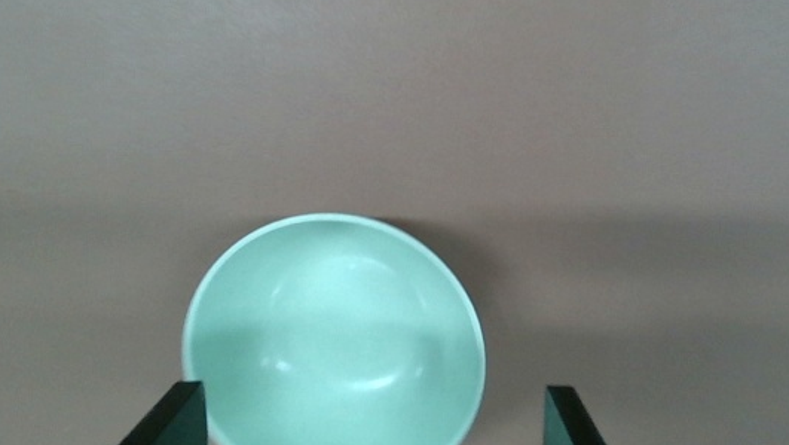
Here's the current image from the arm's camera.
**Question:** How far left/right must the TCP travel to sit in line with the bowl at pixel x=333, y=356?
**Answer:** Close to 3.3 cm left.

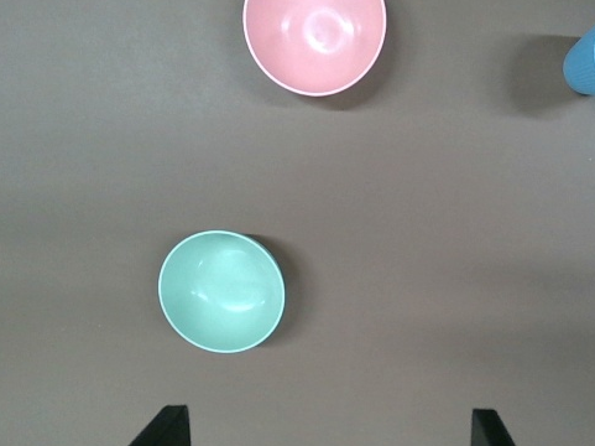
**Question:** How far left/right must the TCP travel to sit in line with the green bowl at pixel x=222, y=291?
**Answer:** Close to 15.4 cm left.

